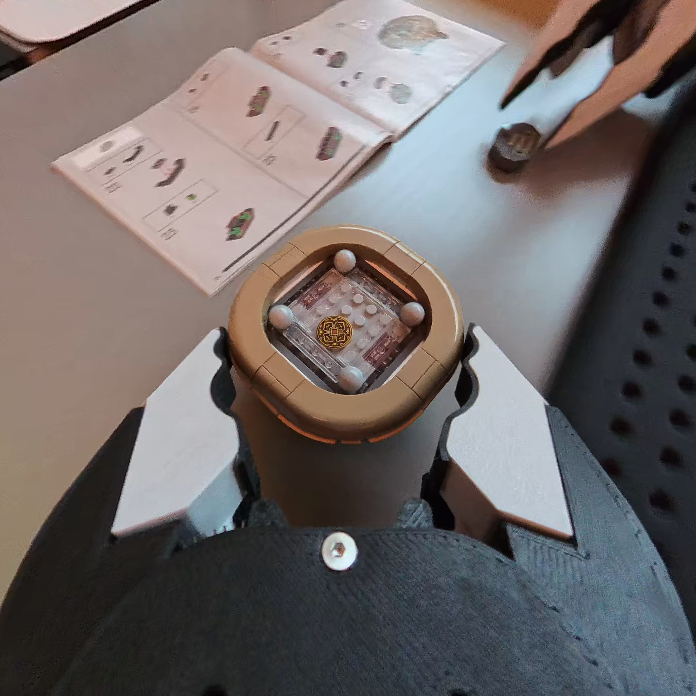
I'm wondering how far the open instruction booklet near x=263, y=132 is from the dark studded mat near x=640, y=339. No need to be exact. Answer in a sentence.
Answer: The dark studded mat near x=640, y=339 and the open instruction booklet near x=263, y=132 are 11 in apart.
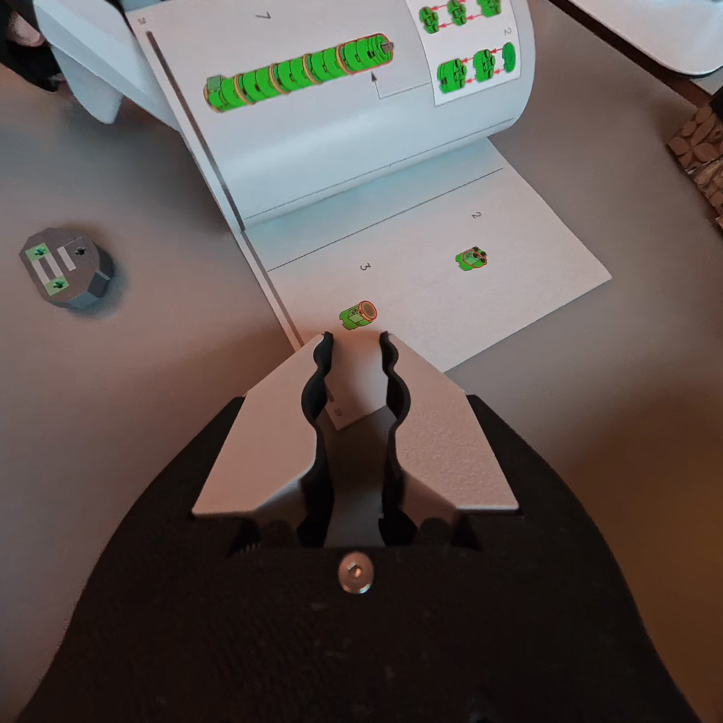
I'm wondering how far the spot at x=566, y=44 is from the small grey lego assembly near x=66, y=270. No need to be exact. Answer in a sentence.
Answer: The small grey lego assembly near x=66, y=270 and the spot at x=566, y=44 are 15 in apart.
